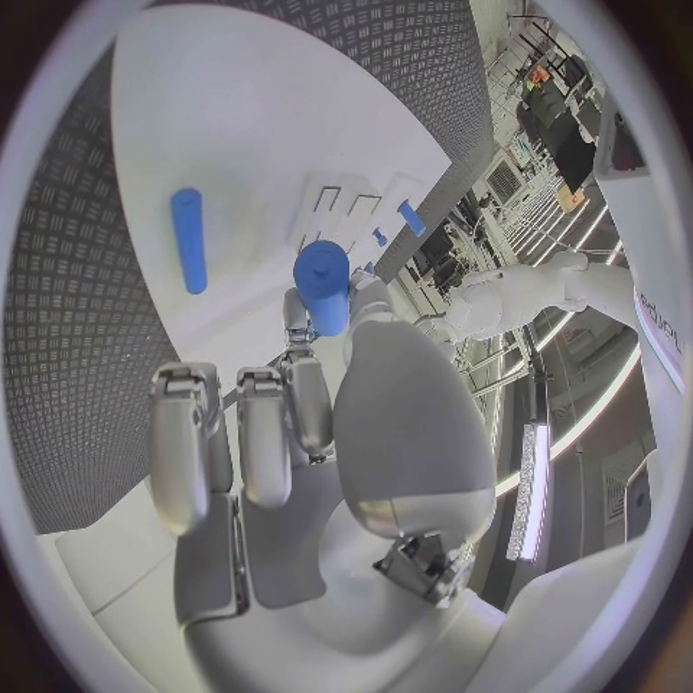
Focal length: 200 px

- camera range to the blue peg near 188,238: 7.0 cm
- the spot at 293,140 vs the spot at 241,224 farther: The spot at 241,224
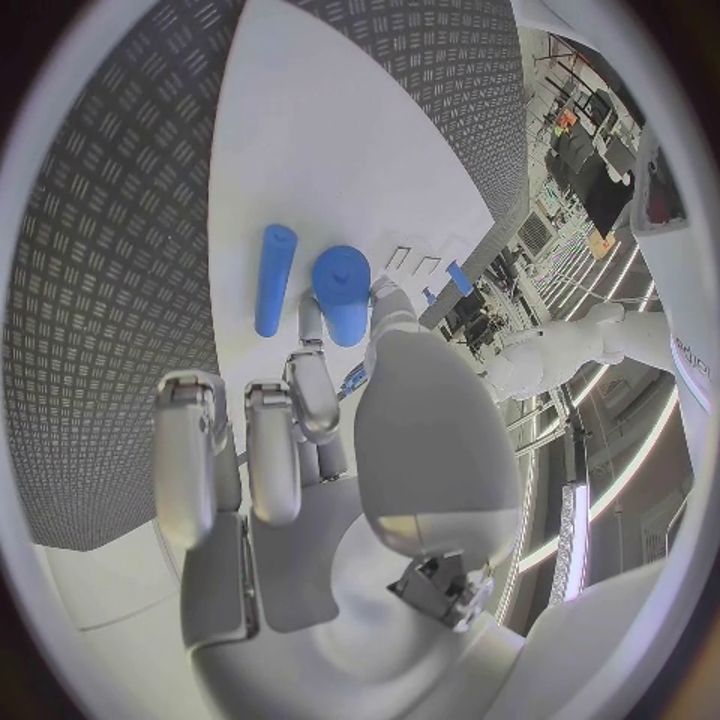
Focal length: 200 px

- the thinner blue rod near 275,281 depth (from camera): 8.3 cm
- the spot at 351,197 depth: 9.3 cm
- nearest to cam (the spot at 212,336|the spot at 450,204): The spot at 212,336
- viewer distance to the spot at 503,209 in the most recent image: 26.0 cm
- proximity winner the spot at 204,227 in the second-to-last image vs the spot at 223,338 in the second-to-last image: The spot at 204,227 in the second-to-last image
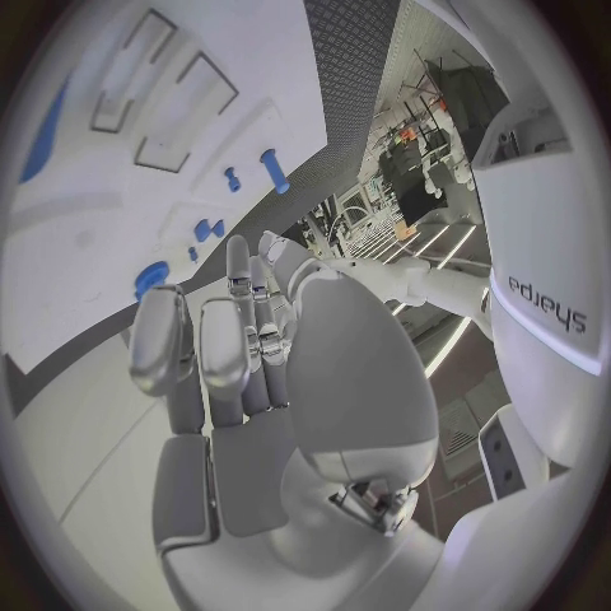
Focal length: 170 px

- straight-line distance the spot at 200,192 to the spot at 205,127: 8.8 cm
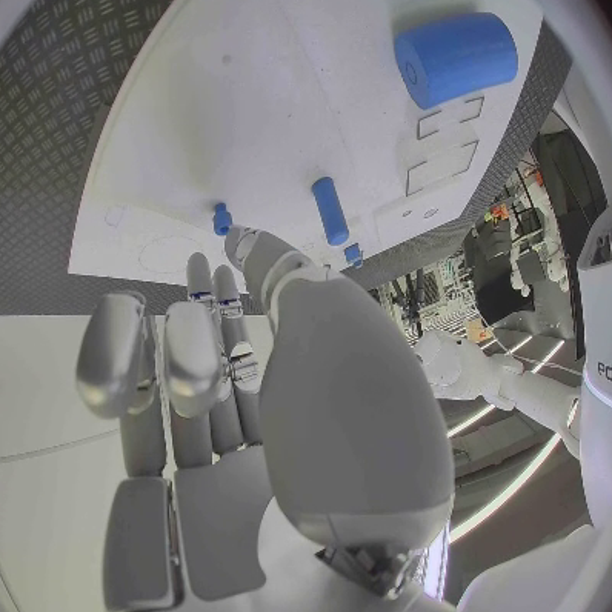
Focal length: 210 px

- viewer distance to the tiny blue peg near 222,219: 12.8 cm
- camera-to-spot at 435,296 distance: 240.3 cm
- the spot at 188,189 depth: 11.3 cm
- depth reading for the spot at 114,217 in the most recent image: 10.9 cm
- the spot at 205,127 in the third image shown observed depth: 8.4 cm
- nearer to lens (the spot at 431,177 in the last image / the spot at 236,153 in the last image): The spot at 236,153 in the last image
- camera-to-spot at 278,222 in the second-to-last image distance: 48.6 cm
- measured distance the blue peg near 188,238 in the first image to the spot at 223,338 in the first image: 13.5 cm
